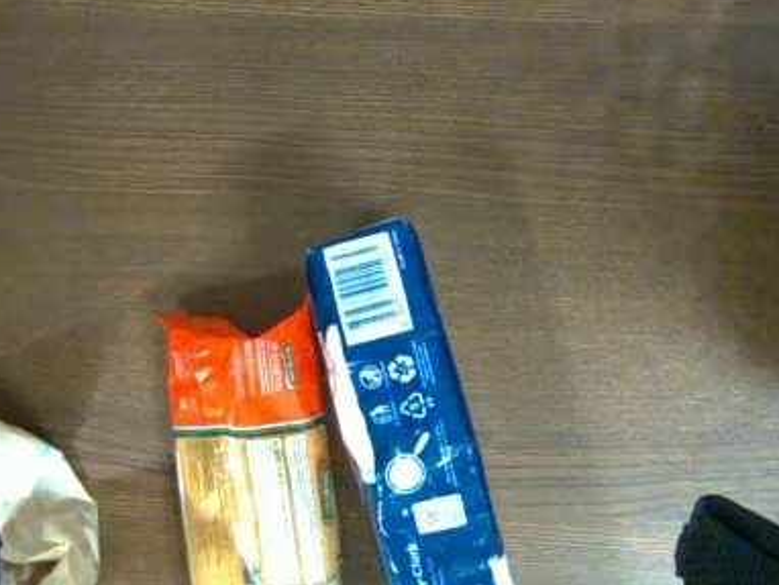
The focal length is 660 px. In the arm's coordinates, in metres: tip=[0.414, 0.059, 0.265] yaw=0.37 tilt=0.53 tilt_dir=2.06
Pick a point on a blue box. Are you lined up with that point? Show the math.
Blue box: pixel (392, 376)
Going straight down, the gripper lands at: (389, 411)
Offset right in the picture ≈ 0.002 m
Offset up in the picture ≈ 0.015 m
Picture right, in the arm's axes = (cos(yaw), sin(yaw)) = (cos(0.37), sin(0.37)) = (0.932, 0.362)
Picture up, in the arm's axes = (-sin(yaw), cos(yaw)) = (-0.362, 0.932)
Move = offset right × picture right + offset up × picture up = 0.002 × (0.932, 0.362) + 0.015 × (-0.362, 0.932) = (-0.004, 0.015) m
New position = tip + move = (0.414, 0.059) + (-0.004, 0.015) = (0.410, 0.074) m
Length of the move = √((-0.004)² + 0.015²) = 0.016 m
Lined up (within 0.02 m)? 0.016 < 0.02, so yes
